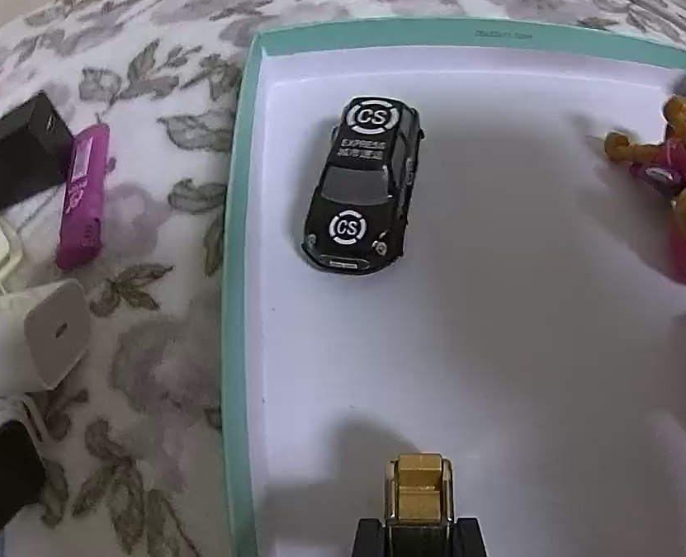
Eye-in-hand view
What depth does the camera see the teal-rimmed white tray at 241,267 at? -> 0.152 metres.
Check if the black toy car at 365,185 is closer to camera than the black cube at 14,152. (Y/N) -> Y.
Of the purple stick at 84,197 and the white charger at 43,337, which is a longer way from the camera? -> The purple stick.
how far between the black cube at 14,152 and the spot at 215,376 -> 0.150 metres.
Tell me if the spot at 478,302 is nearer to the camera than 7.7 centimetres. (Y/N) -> N.
